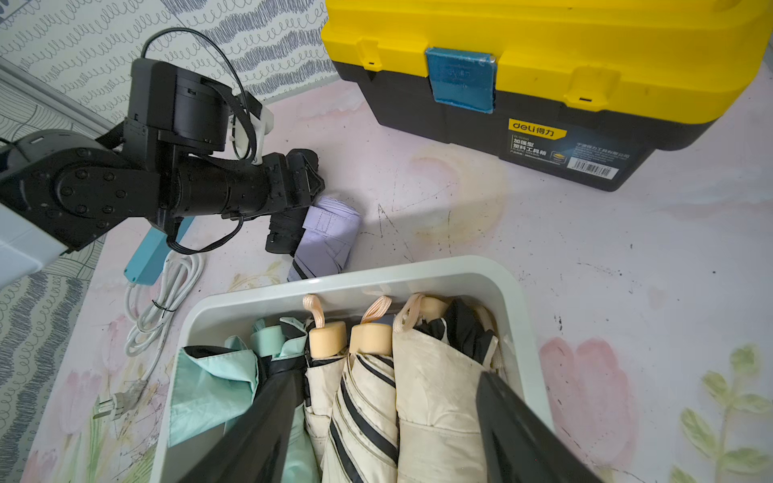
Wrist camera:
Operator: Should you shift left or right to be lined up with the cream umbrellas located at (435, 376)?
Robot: right
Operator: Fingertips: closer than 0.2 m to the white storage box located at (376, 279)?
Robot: yes
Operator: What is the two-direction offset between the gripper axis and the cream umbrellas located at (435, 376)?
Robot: right by 3.6 cm, then down by 7.6 cm
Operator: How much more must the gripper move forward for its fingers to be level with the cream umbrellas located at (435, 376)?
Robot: 6.5 cm
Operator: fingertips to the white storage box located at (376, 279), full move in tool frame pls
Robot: left by 0.6 cm, then down by 3.1 cm, then forward by 10.6 cm
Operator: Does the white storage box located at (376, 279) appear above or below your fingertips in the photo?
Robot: above
